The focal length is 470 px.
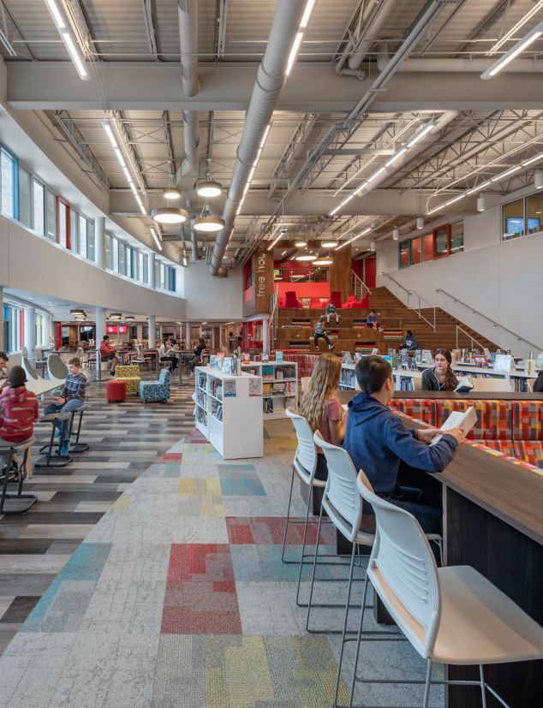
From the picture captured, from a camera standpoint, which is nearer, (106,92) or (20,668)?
(20,668)

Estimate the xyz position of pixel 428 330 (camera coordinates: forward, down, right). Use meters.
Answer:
(17.06, -0.83, 5.67)

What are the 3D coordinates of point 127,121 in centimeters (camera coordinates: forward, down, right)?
(940, -461, -287)

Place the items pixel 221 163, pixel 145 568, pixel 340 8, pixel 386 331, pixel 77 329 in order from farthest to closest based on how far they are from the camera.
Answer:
pixel 77 329, pixel 386 331, pixel 221 163, pixel 340 8, pixel 145 568

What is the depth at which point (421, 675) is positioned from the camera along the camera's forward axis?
2188 millimetres

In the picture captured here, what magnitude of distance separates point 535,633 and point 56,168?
1117cm

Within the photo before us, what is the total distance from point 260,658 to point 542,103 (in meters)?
8.46

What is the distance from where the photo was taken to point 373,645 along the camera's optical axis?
7.85ft

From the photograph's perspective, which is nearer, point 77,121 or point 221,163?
point 77,121

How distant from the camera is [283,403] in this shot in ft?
31.2

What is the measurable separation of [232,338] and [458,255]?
10.1 meters

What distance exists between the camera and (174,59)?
725 centimetres

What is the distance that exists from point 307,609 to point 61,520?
2.42 metres

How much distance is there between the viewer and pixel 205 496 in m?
4.64

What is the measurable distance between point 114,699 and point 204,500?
2502 millimetres

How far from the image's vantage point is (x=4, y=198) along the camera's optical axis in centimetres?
904

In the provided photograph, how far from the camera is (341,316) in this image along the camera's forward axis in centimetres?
1838

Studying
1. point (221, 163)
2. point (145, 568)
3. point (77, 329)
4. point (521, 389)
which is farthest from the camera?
point (77, 329)

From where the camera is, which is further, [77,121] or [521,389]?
[77,121]

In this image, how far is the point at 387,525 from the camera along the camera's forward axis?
1.53m

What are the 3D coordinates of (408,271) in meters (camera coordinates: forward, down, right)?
(20.42, -3.55, 5.90)

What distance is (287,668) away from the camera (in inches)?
88.0

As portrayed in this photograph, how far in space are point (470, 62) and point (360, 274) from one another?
20948 mm
